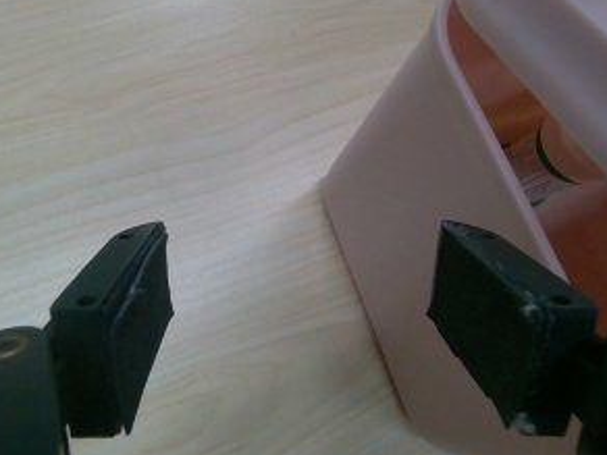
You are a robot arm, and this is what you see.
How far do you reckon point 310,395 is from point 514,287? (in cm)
15.3 centimeters

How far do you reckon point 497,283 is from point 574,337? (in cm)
1.4 centimeters

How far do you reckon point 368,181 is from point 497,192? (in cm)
8.2 centimeters

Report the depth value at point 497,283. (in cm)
8.2 centimeters

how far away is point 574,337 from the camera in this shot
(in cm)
7.3 centimeters

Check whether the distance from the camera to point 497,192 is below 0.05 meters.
No

